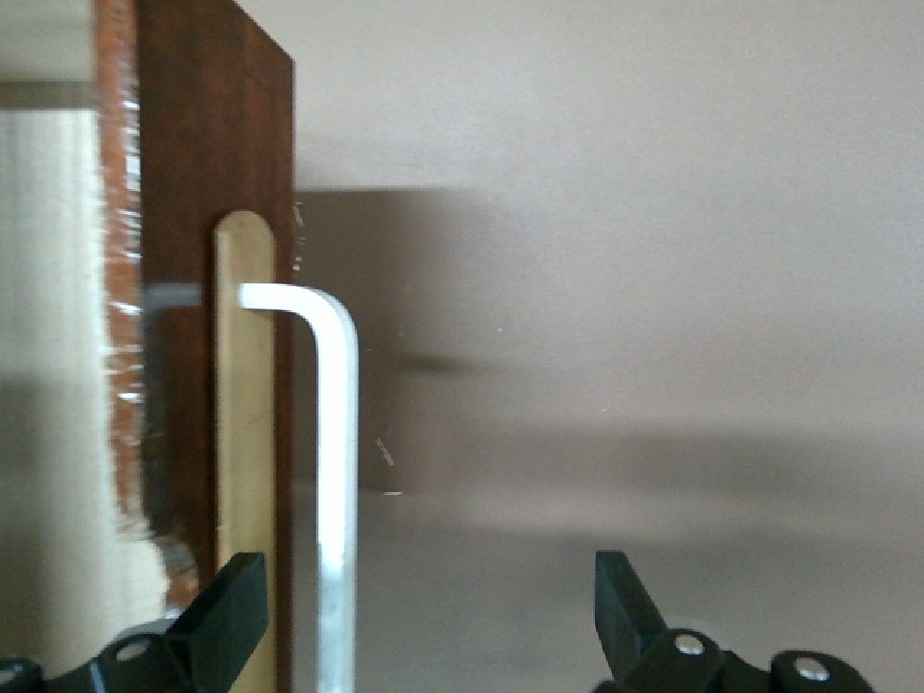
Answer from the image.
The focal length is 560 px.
How much should the hand move up or down, in its own frame, to line up with the handle at <335, 477>? I need it in cm.
Answer: 3.0 centimeters up.
left or right of the gripper, the handle at <335, 477>?
Answer: Left.
